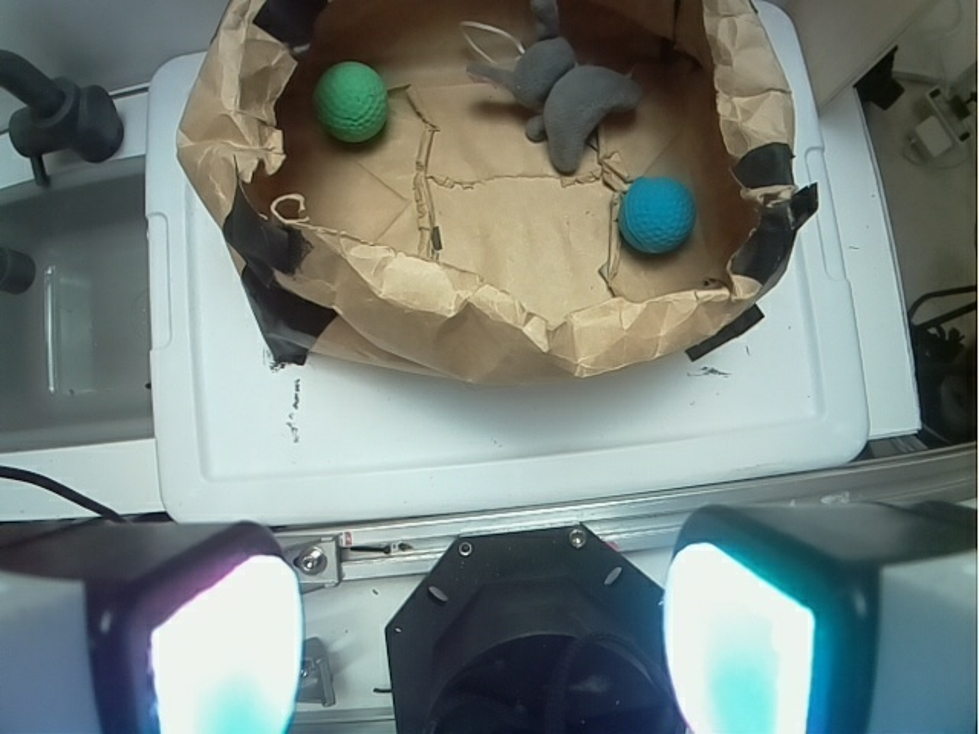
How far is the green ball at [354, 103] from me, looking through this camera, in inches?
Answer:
Estimated at 10.3in.
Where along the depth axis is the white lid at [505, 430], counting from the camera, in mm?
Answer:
Approximately 284mm.
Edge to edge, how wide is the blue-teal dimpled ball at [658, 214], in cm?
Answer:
Approximately 4.0cm.
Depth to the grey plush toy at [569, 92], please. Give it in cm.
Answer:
Roughly 26.0cm.
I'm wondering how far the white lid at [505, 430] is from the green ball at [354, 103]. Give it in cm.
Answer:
About 19.5cm.
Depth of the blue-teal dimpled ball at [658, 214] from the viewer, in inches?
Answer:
It's about 10.3in away.
